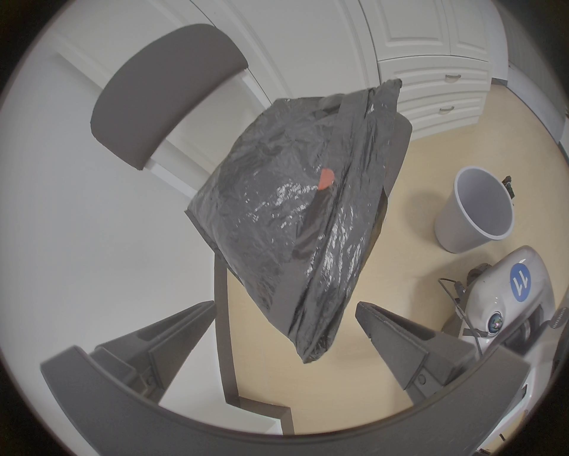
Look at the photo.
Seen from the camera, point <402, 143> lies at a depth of 0.19 m.
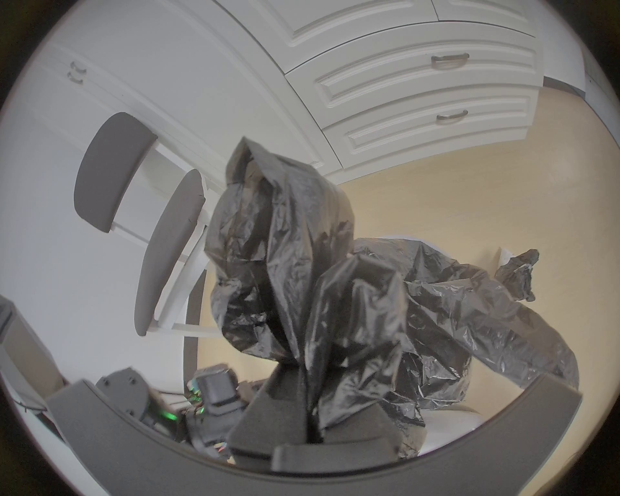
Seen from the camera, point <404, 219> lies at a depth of 0.48 m.
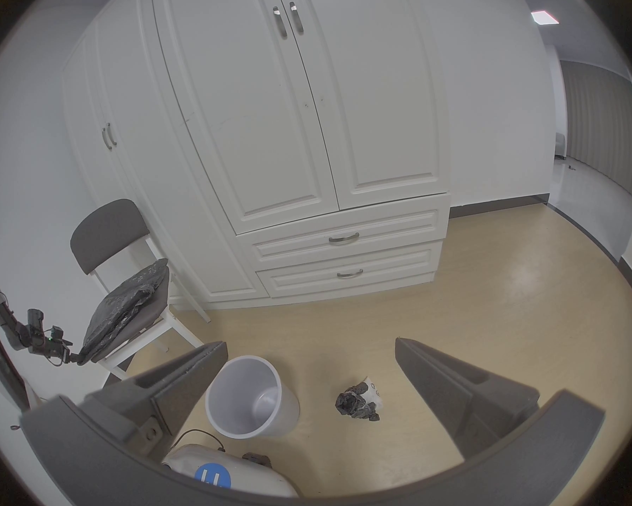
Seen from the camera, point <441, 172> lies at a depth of 0.50 m.
